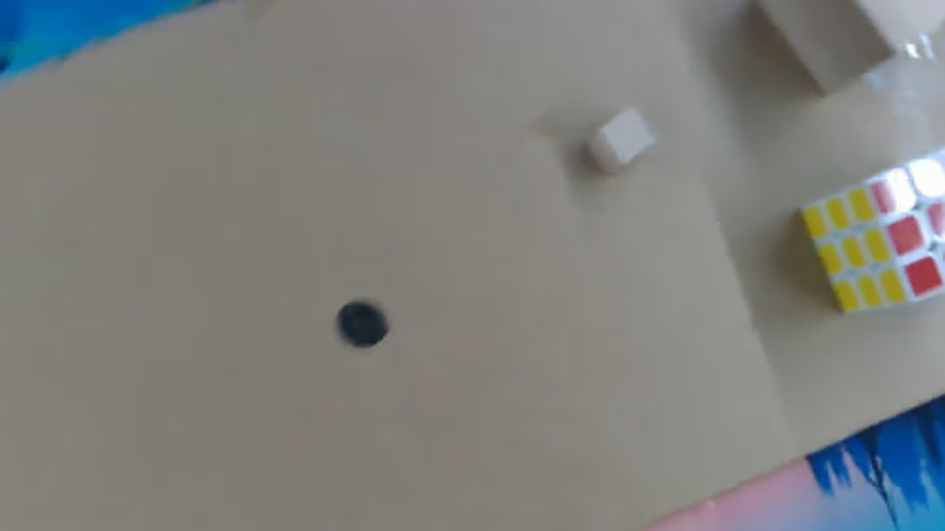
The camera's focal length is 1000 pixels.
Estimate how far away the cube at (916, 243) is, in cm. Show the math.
Actual size ≈ 5.6 cm
Opposite edges: (887, 171), (937, 296)
Size in pixels = √((937 - 887)² + (296 - 171)²) = 135 px
Depth = focal length · actual size / size in pixels = 1000 · 5.6 / 135 = 41.5 cm
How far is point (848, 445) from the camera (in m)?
0.47
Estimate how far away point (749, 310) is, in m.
0.47
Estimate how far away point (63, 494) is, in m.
0.43
